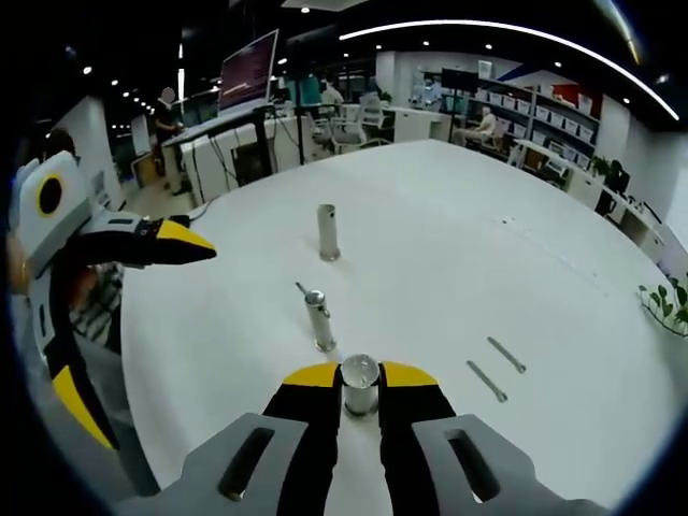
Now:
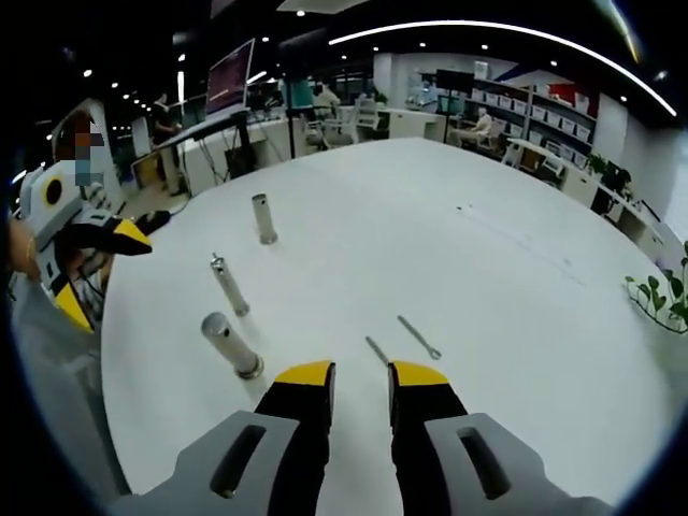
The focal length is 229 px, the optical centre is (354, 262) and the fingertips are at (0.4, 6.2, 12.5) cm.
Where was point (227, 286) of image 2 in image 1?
[319, 323]
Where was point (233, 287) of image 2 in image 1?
[325, 325]
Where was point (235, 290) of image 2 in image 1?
[326, 327]
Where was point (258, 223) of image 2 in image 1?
[320, 237]
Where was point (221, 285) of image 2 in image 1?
[313, 322]
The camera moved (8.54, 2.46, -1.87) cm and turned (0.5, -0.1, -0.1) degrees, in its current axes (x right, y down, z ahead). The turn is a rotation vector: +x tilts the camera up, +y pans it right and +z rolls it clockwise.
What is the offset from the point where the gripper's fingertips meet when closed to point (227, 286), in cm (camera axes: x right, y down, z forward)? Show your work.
In image 1: (319, 323)
Lens distortion: too large to triangulate
Depth by eye ≈ 17.4 cm
Right of the camera ≈ -10.9 cm
Down from the camera ≈ 2.0 cm
Offset = (right, down, depth) - fingertips = (-10.9, 2.0, 17.4) - (0.4, 6.2, 12.5) = (-11.3, -4.2, 4.9) cm
Would closing now pinch that exact spot? no
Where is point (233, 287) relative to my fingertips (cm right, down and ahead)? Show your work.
In image 1: (325, 325)
Lens distortion: too large to triangulate
Depth by eye ≈ 18.0 cm
Right of the camera ≈ -10.6 cm
Down from the camera ≈ 2.2 cm
Offset = (right, down, depth) - fingertips = (-10.6, 2.2, 18.0) - (0.4, 6.2, 12.5) = (-11.0, -4.0, 5.5) cm
Would closing now pinch that exact spot? no
